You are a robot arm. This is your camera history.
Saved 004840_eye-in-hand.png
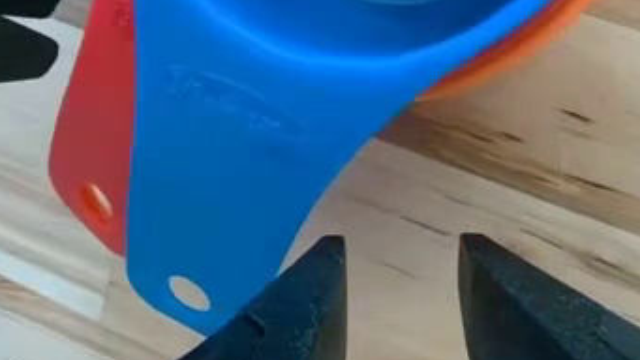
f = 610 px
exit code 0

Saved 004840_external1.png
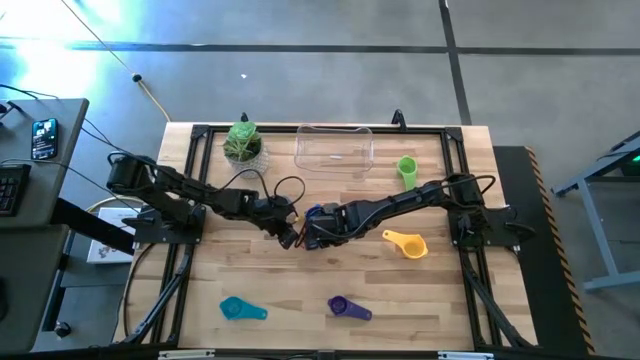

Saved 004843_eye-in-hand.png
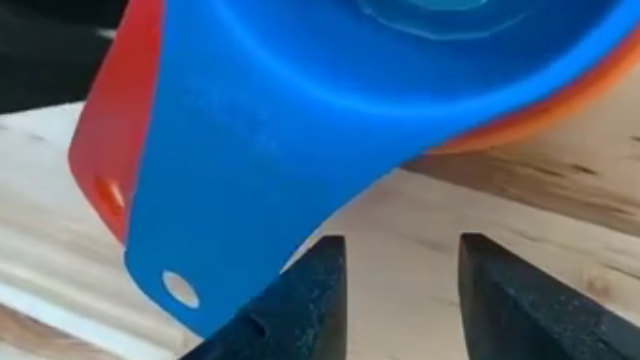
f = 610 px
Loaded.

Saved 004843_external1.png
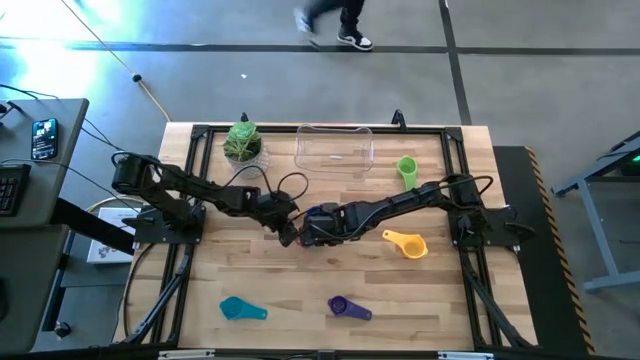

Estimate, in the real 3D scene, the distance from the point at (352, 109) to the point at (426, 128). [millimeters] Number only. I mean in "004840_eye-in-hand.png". 64
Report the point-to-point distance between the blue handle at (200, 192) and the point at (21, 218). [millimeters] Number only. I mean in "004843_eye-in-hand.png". 130
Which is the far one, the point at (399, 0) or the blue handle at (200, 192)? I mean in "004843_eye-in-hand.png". point at (399, 0)
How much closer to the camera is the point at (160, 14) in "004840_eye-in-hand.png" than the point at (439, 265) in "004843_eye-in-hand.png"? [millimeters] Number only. 61
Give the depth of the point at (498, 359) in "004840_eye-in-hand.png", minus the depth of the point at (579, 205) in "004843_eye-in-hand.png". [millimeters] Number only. -55
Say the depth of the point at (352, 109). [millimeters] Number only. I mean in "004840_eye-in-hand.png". 90
